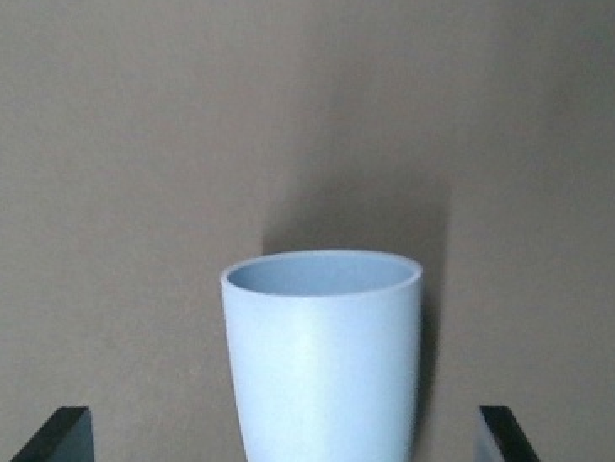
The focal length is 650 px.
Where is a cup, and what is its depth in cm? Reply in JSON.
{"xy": [322, 324], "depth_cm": 23.3}
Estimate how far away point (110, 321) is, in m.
0.30
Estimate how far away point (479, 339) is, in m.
0.29
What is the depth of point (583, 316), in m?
0.29
